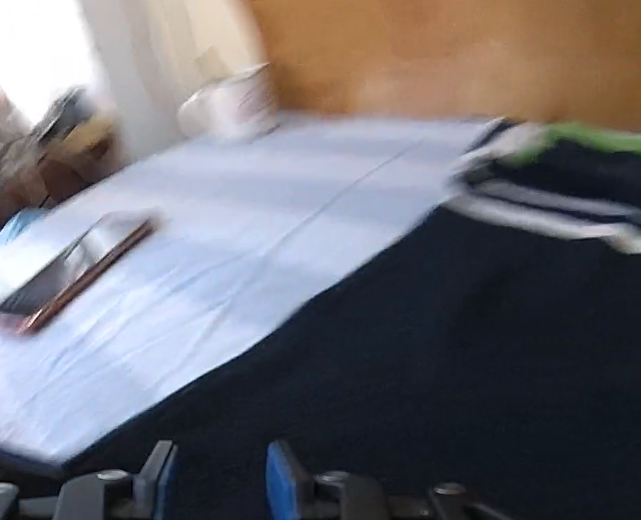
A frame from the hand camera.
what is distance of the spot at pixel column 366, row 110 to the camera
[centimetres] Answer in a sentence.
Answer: Its depth is about 62.3 centimetres.
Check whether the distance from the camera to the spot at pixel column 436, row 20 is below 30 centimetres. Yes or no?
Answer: no
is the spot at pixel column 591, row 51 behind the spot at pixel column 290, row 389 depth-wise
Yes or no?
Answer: yes
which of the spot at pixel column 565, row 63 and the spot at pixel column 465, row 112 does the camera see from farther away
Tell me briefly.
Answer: Looks like the spot at pixel column 465, row 112.
